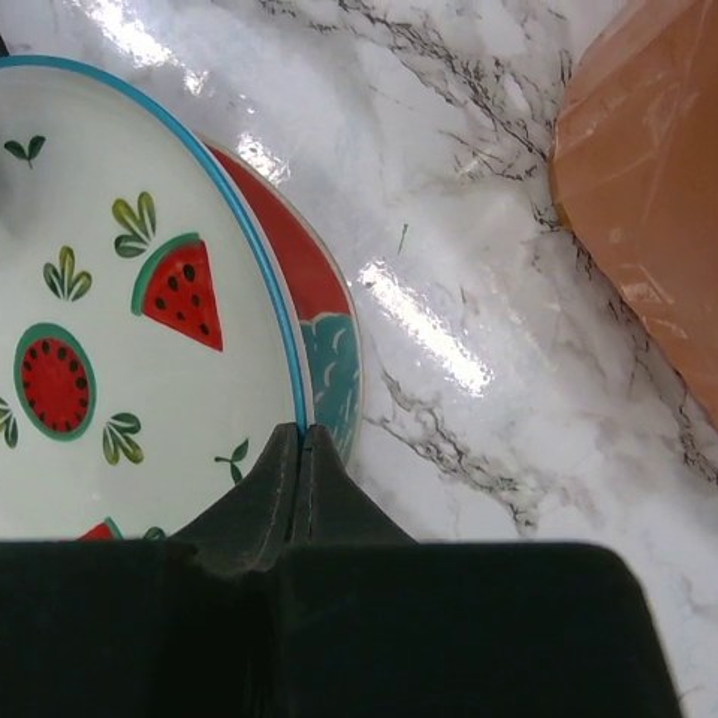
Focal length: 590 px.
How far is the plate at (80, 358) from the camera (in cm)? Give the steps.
True span ≈ 15.1 cm
Edges: (55, 58), (95, 526)
Span in pixels = √((95 − 55)² + (526 − 58)²) = 470 px
Distance from the camera = focal length × true span ÷ span in pixels = 590 × 15.1 ÷ 470 = 19.0 cm
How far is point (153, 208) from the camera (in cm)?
16.9
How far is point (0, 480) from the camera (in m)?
0.23
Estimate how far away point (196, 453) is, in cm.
18.1
